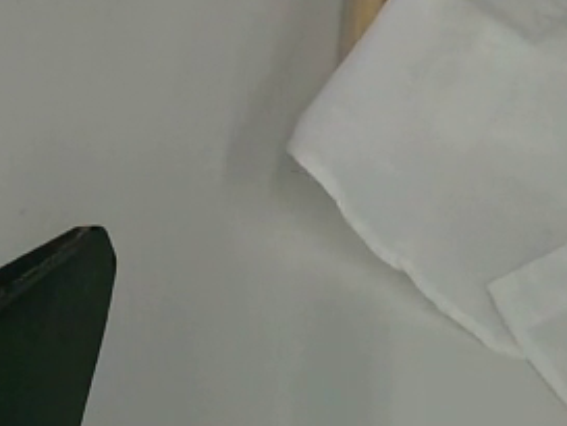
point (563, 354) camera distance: 40.6 cm
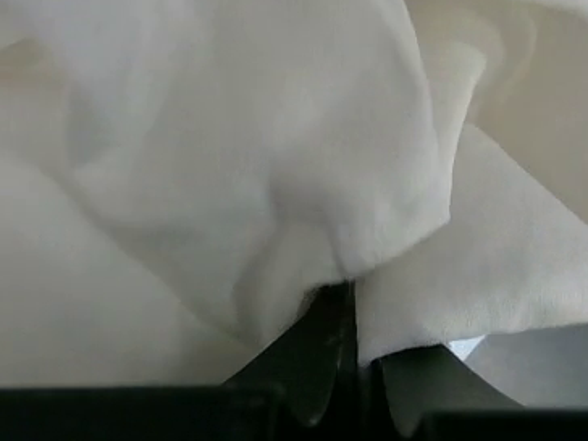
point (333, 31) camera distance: 11.4 cm
